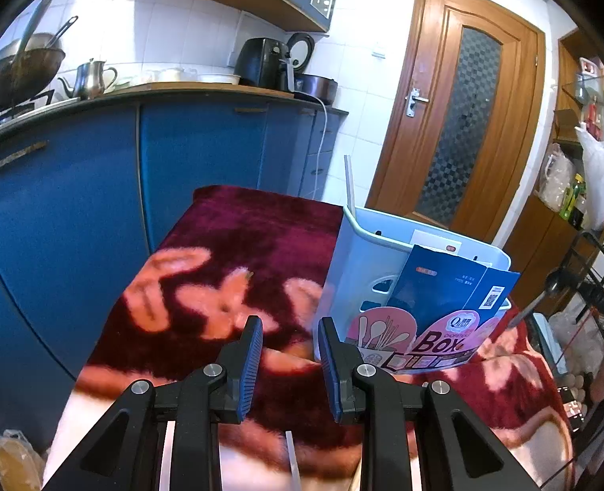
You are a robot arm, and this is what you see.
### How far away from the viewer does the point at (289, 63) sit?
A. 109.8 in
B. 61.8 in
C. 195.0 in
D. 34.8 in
D. 34.8 in

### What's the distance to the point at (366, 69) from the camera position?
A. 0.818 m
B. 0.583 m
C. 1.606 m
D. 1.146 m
D. 1.146 m

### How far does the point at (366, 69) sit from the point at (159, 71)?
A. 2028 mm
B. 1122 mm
B. 1122 mm

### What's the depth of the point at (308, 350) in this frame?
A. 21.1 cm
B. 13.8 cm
A. 21.1 cm

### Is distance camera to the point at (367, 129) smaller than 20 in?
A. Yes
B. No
B. No

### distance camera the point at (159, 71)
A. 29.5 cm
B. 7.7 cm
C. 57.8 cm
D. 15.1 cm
C. 57.8 cm

